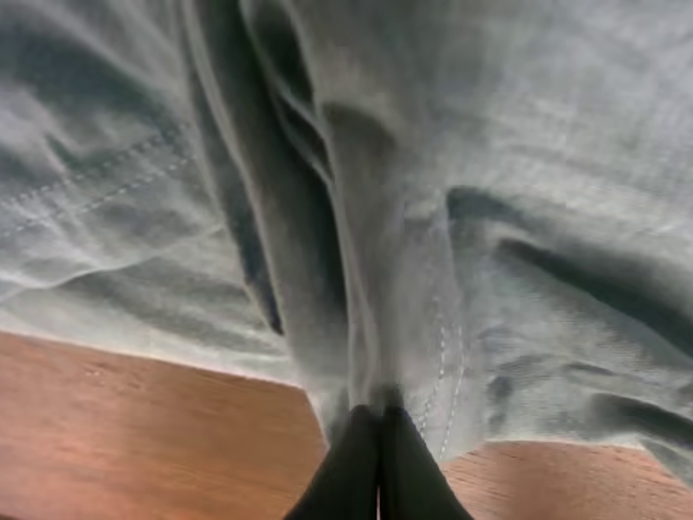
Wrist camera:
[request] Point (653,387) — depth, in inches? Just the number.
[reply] 4.1
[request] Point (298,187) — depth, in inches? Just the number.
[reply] 3.6
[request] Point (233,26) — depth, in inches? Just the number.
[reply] 3.1
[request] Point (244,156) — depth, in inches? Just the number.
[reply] 3.5
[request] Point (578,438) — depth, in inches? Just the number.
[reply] 4.7
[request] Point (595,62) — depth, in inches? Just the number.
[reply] 2.9
